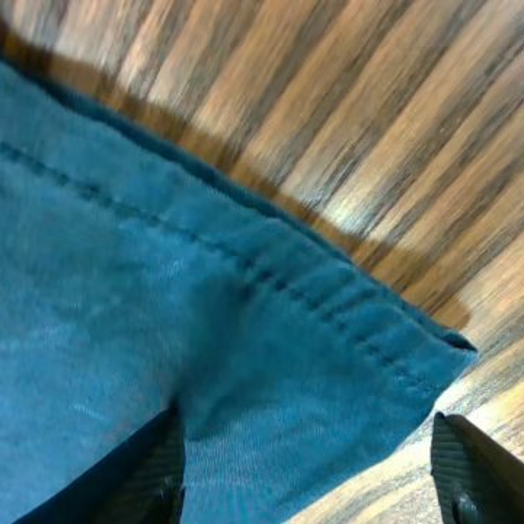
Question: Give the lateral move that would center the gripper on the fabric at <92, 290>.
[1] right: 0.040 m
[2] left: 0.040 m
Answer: [2] left: 0.040 m

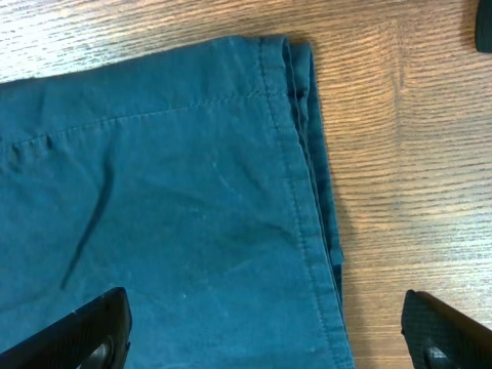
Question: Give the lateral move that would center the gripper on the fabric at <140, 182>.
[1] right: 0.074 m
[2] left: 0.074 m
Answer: [2] left: 0.074 m

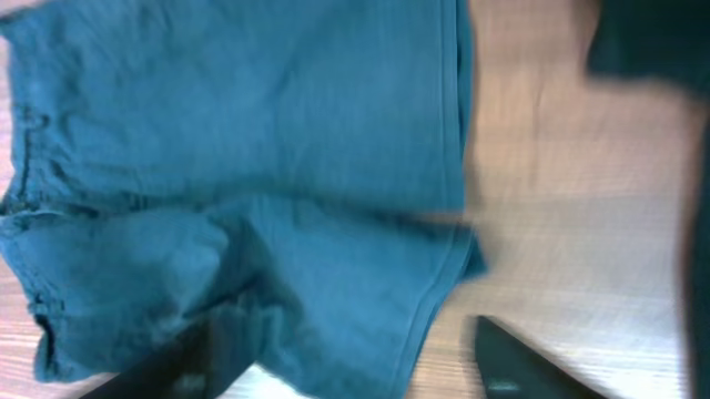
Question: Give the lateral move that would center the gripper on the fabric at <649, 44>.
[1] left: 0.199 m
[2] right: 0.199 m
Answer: [2] right: 0.199 m

